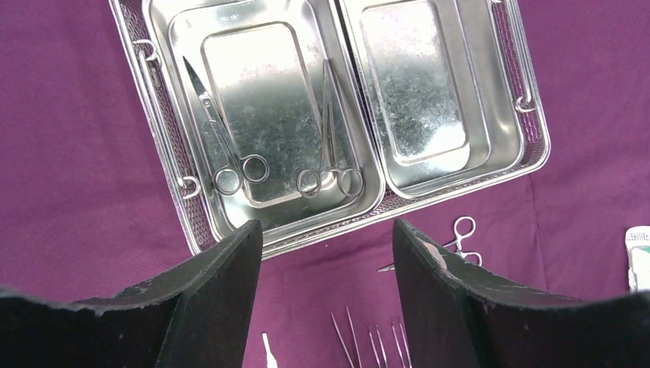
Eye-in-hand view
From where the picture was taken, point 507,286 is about eight centimetres away.
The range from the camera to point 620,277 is forty-three centimetres.
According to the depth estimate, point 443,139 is thirty-seven centimetres from the camera.
